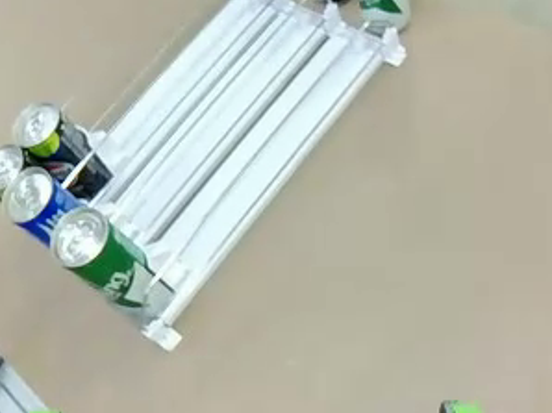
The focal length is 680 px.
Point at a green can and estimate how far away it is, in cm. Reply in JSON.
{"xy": [87, 247], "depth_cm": 50.6}
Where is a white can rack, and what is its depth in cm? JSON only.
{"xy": [206, 145], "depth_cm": 68.7}
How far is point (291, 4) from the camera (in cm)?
72.9
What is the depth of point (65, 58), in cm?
82.4
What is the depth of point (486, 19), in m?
0.664
